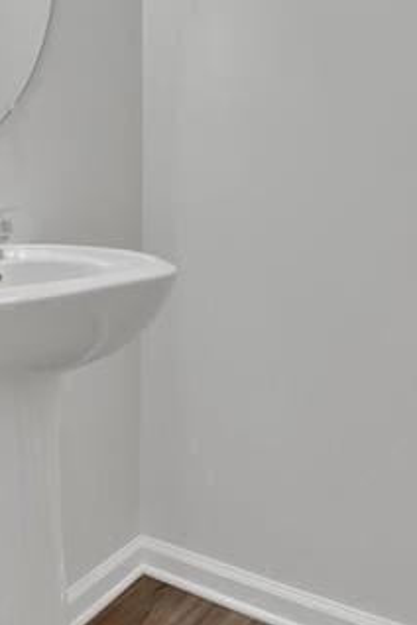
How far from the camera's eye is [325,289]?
1728 mm

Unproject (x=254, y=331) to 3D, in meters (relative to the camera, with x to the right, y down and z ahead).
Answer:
(0.10, 0.03, 1.84)

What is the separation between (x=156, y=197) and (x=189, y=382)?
0.43 meters

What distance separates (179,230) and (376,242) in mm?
485

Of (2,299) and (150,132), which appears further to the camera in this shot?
(150,132)

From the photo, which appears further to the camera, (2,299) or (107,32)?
(107,32)

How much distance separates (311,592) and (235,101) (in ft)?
3.46

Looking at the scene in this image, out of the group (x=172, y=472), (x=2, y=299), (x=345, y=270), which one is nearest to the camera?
(x=2, y=299)

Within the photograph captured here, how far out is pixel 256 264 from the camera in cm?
180

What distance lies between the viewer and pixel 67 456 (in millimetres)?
1845

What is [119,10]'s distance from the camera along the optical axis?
70.7 inches

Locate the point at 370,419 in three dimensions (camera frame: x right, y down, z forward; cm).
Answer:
(33, 21, 173)

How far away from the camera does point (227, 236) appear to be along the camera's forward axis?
1.84 metres

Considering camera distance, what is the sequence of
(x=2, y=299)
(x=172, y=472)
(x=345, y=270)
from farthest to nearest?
(x=172, y=472) > (x=345, y=270) > (x=2, y=299)

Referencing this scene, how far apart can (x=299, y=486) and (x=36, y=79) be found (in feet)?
3.32

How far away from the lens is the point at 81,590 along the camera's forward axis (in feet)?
6.32

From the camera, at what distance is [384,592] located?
179 cm

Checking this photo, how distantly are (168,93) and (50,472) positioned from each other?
2.99ft

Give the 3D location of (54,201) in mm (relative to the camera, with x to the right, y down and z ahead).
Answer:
(-315, -231, 1691)

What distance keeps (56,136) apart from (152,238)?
0.39 m

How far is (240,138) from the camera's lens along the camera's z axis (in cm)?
177

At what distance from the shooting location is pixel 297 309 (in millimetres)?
1772

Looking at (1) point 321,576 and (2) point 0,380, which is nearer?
(2) point 0,380
